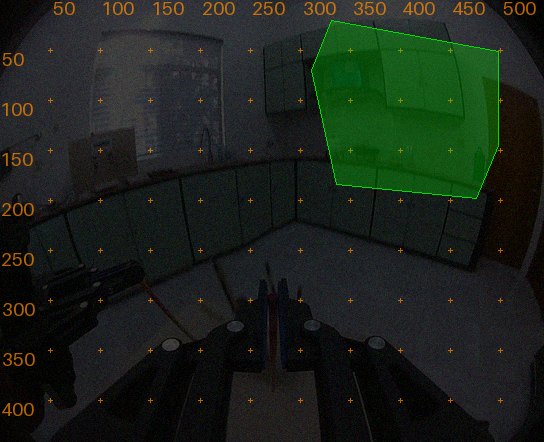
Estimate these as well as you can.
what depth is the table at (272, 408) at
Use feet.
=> Approx. 0.9 feet
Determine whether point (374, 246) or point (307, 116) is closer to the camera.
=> Point (374, 246)
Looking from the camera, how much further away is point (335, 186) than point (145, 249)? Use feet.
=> Approx. 2.5 feet
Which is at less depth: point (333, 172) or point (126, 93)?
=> Point (126, 93)
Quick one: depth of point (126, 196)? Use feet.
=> Approx. 3.6 feet
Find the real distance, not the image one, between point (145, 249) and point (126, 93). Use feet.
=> Approx. 4.6 feet
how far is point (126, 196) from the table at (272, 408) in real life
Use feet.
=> Approx. 4.5 feet
